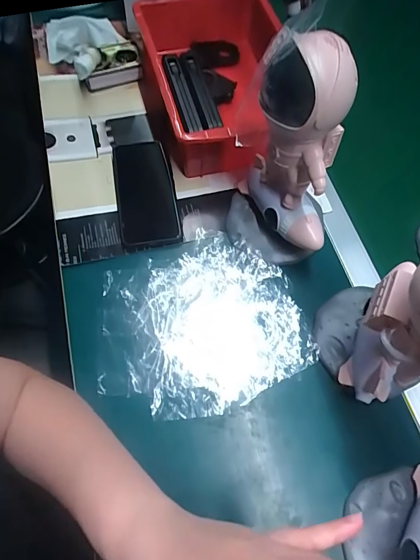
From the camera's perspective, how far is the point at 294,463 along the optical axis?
378 mm

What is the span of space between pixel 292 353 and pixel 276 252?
12.4cm

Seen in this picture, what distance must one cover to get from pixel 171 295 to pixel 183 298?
0.65 inches

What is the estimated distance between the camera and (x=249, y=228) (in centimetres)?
46.1

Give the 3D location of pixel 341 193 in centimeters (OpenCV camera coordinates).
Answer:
(26.5, -17.4, 74.5)

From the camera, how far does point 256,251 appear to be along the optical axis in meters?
0.452

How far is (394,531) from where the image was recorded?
1.111ft

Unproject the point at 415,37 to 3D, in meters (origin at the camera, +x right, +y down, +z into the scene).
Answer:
(0.283, -0.334, 0.509)

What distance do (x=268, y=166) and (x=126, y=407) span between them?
300mm

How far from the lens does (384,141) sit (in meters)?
0.662

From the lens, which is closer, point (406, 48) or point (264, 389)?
point (264, 389)

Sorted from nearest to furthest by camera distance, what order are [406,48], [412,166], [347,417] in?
[347,417], [406,48], [412,166]

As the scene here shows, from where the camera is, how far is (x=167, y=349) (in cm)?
40.9

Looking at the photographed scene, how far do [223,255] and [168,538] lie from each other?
0.301 meters

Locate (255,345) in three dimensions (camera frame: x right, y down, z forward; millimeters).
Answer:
(51, 74, 417)

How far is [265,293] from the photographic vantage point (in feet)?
1.446

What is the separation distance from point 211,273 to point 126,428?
195mm

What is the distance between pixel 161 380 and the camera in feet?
1.317

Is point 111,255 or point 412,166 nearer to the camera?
point 111,255

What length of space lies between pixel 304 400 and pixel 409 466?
0.115m

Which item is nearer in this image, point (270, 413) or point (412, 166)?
point (270, 413)

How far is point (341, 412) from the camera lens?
398 mm

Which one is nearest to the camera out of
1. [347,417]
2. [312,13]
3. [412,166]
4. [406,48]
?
[312,13]
